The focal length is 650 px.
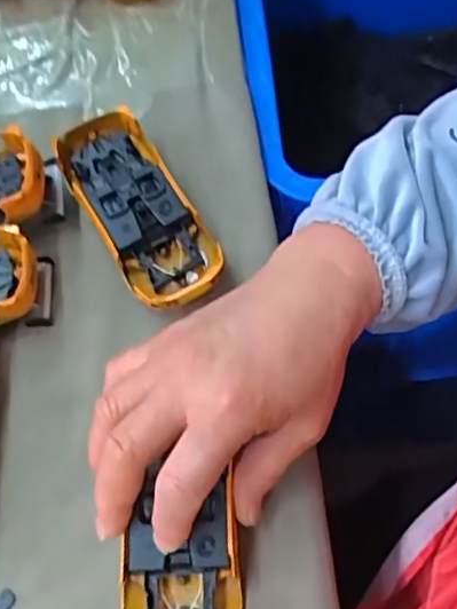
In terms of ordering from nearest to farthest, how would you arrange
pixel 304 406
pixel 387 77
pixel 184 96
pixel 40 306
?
pixel 304 406 → pixel 40 306 → pixel 184 96 → pixel 387 77

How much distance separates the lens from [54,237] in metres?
0.400

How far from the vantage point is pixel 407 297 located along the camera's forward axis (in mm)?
303

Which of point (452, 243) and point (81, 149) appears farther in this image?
point (81, 149)

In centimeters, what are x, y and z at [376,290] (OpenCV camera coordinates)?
(6.7, -0.6, 29.4)

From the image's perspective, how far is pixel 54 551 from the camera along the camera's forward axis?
1.010 feet

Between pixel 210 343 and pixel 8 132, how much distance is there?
0.650 ft

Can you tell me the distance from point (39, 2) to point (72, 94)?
86 millimetres

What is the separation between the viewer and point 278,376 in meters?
0.263

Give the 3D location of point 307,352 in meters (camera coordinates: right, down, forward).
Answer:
(0.034, 0.020, 0.273)

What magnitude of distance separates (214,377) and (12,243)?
17.4 cm

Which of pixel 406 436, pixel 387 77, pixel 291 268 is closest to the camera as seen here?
pixel 291 268

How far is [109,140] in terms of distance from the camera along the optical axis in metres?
0.401

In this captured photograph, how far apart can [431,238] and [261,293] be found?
0.267 feet

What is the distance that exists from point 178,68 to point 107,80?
0.049 meters

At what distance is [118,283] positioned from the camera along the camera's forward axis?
0.380 meters

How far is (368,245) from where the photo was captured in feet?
0.974

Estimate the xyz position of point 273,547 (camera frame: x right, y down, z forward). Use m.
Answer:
(0.022, 0.118, 0.305)

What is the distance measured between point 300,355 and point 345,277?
0.144 ft

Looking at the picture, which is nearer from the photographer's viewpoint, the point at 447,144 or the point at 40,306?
the point at 447,144

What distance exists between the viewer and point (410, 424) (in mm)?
994

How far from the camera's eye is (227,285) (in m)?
0.374

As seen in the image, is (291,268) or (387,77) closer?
(291,268)
